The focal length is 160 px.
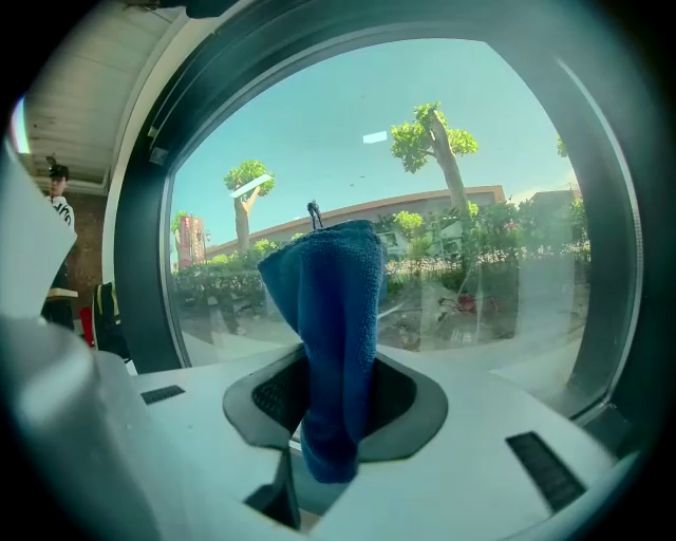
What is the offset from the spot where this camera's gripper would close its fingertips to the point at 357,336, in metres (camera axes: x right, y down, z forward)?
(0.016, -0.019, -0.033)

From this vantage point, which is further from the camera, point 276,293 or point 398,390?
point 276,293

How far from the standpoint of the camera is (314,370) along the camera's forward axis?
7.6 centimetres

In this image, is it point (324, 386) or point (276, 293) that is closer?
point (324, 386)

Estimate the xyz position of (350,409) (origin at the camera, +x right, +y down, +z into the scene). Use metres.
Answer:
(0.006, 0.077, 0.069)

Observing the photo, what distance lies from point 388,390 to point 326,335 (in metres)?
0.042

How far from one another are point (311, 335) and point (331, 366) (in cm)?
1.9

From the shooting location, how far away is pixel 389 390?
0.065 meters

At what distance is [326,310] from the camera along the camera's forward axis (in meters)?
0.078

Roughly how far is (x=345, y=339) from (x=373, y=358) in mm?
18

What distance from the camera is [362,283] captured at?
7.6cm

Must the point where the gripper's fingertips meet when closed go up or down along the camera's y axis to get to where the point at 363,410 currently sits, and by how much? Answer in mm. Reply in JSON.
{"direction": "down", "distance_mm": 25}

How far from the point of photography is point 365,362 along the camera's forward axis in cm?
7.2

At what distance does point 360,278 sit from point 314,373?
0.057 meters

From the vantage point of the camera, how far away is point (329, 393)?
7.4 cm

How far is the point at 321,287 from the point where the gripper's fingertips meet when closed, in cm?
5.0

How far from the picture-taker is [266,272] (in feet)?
0.331

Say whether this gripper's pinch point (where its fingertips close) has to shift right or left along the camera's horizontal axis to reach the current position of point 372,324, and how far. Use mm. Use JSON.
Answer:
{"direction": "right", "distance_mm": 24}

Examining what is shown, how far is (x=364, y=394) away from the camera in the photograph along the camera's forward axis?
70 mm

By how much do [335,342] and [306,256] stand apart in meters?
0.047

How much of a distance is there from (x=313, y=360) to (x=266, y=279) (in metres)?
0.059

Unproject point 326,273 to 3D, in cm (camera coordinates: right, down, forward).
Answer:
(-0.6, 0.3, 8.1)

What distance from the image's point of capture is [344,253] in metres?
0.080

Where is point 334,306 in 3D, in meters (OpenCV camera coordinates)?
(-0.002, 0.020, 0.078)
